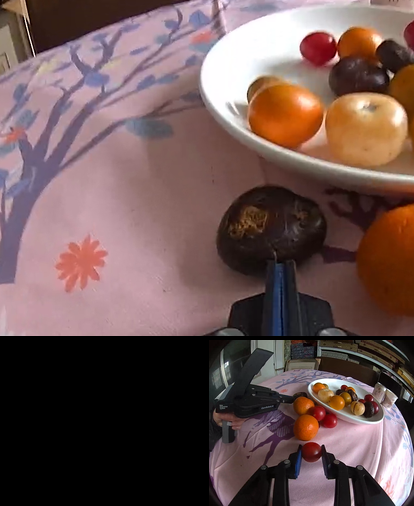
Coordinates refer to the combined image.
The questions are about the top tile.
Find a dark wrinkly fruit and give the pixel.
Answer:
(271,227)

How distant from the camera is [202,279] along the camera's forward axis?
145mm

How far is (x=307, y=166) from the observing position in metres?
0.133

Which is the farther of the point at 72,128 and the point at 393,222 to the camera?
the point at 72,128

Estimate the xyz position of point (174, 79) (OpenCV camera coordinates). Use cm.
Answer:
(-3.1, -8.1, 29.9)

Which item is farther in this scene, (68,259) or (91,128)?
(91,128)

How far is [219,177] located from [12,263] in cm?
14.2

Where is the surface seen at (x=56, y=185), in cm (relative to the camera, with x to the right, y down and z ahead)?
(-10.8, 1.1, 22.0)

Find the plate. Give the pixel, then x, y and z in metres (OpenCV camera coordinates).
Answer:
(342,173), at (0.054, 0.002, 0.125)

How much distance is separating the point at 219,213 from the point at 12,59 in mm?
1041

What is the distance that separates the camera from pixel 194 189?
0.186 meters

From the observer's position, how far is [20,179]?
0.781 feet

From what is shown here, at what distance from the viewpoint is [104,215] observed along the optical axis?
18.8cm

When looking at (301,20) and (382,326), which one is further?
(301,20)

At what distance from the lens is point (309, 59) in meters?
0.247

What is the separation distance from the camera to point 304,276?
0.134 metres

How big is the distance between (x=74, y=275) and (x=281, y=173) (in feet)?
0.414

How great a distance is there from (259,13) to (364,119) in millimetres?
294

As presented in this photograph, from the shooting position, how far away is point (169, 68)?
1.046 ft
